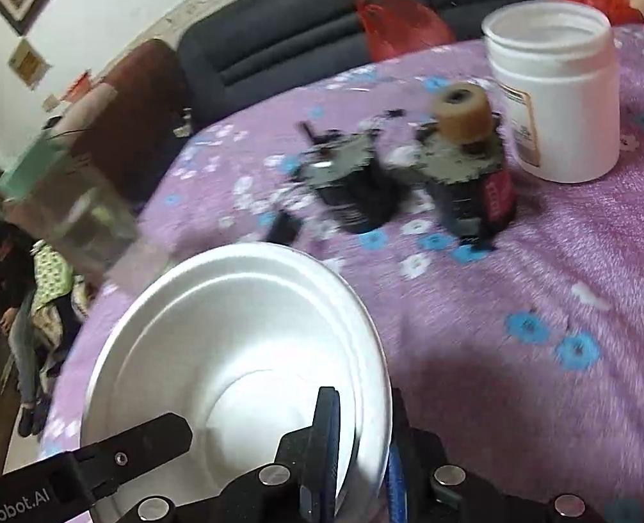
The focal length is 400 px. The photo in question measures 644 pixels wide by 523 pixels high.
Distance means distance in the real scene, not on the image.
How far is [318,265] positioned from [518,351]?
4.90 inches

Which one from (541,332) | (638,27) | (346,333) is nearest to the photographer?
(346,333)

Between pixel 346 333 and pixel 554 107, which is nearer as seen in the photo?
pixel 346 333

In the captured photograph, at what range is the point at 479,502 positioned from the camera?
0.062m

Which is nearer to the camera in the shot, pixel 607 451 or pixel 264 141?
pixel 607 451

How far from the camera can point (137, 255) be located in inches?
14.16

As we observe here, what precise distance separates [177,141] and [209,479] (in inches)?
57.43

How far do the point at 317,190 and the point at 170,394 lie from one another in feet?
0.566

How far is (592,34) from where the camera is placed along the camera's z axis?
15.7 cm

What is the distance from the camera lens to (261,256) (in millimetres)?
144

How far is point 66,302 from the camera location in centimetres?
157.9

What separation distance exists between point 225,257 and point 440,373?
0.128m

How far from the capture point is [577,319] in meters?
0.174

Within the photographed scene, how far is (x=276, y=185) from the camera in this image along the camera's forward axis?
0.391 meters

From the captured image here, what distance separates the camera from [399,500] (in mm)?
70

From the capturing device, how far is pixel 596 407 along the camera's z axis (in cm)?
14.4

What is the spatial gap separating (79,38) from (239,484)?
7.462 ft

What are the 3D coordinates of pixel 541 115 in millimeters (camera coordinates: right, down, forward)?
(127, -89, 195)

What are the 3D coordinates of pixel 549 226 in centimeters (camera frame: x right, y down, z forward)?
(14.1, -2.4, 21.6)

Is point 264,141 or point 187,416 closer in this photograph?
point 187,416

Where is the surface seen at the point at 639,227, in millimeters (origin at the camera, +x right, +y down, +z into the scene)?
(192, -26, 182)

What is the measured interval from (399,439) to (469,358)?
0.409 feet

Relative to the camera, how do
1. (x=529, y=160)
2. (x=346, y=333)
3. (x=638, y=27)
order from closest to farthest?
(x=346, y=333) → (x=529, y=160) → (x=638, y=27)
